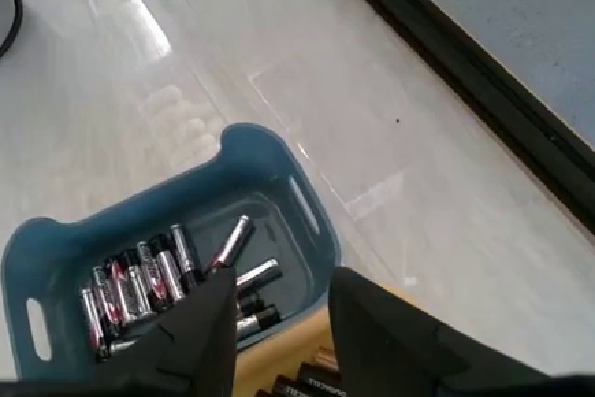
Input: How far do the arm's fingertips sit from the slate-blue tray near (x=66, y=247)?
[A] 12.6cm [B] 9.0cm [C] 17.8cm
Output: [C]
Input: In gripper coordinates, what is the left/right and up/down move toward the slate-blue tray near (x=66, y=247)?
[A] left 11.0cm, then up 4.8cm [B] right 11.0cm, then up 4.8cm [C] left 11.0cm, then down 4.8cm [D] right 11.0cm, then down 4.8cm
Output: [C]
